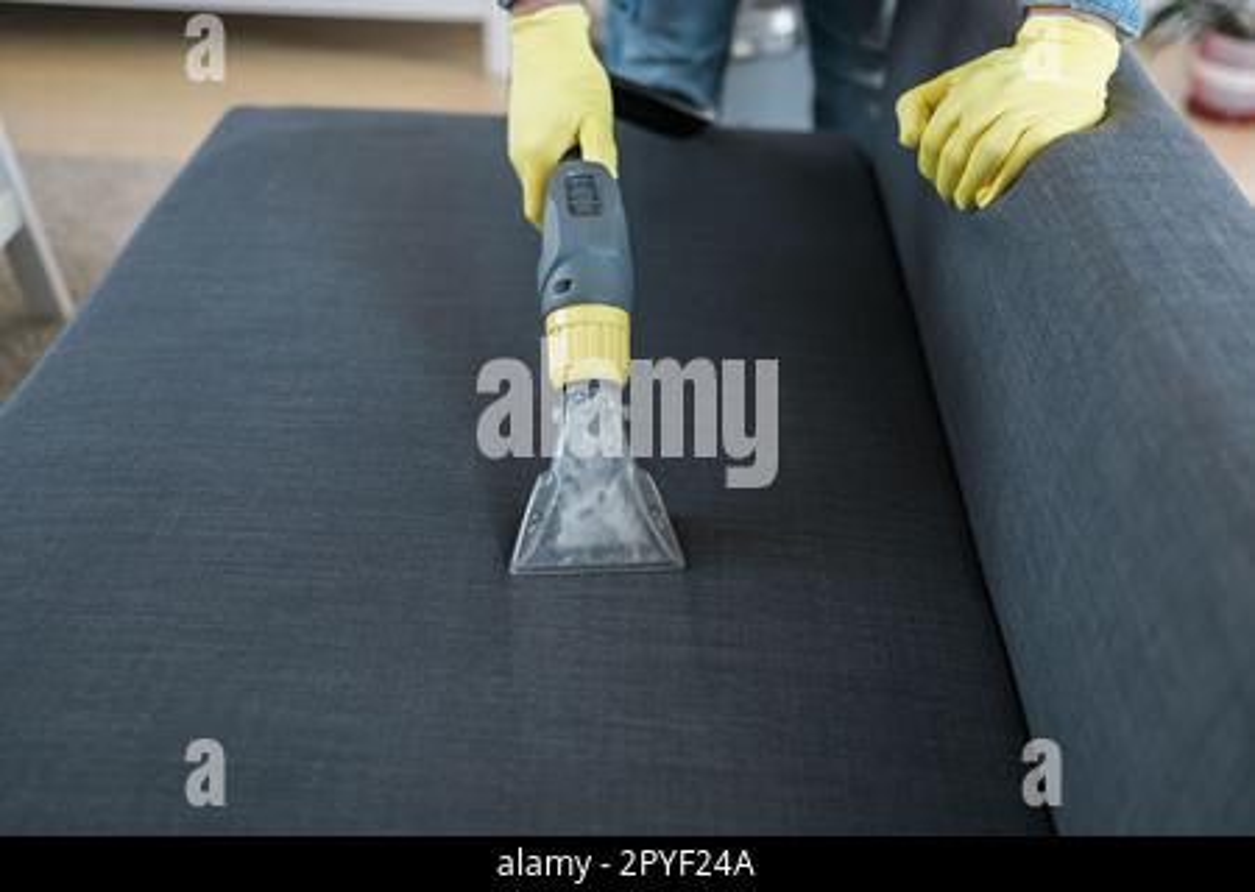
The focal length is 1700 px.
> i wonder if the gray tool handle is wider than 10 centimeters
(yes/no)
No
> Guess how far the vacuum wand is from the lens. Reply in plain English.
98.2 centimeters or so.
